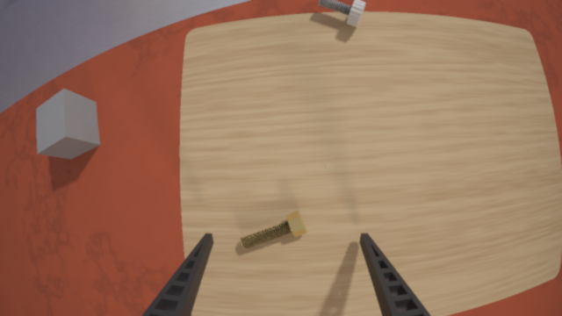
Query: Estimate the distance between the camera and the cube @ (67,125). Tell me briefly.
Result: 6 inches from the camera.
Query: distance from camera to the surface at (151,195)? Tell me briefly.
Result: Around 7 inches.
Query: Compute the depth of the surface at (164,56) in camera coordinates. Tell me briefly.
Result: I'd estimate 7 inches.
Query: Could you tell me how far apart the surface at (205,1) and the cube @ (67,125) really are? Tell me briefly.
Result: Somewhere around 37 inches.
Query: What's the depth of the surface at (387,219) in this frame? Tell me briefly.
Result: Depth: 6 inches.
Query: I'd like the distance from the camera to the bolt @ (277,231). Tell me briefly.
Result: Around 6 inches.
